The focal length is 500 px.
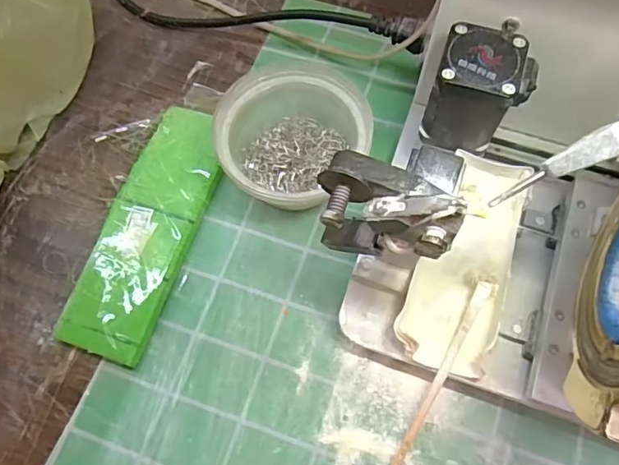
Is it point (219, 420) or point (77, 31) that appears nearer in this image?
point (219, 420)

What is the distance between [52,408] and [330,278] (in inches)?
7.50

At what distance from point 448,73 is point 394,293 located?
127 millimetres

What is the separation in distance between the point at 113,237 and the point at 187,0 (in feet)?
0.746

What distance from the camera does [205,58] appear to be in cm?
40.6

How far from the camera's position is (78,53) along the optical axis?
383mm

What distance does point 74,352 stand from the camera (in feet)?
1.044

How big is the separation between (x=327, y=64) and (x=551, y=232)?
0.211 metres

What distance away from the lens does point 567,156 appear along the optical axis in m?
0.175

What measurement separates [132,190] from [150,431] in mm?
158

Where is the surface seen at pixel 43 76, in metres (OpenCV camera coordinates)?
(-0.192, -0.113, 0.363)

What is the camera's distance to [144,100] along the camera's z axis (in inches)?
15.43

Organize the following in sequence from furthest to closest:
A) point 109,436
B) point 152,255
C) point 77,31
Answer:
point 77,31 → point 152,255 → point 109,436

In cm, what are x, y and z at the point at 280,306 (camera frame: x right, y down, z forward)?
(-1.9, 4.9, 32.6)

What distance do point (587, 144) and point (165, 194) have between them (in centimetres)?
26.0

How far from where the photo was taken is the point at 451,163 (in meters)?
0.222

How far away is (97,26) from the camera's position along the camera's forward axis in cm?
42.0

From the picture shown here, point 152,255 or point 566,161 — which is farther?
point 152,255

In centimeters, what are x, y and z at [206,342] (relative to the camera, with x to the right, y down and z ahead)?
(-6.5, 7.0, 31.7)

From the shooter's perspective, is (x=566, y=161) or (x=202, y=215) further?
(x=202, y=215)

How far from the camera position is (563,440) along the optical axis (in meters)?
0.293

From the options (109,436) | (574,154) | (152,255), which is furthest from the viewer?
(152,255)

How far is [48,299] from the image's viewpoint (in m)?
0.334
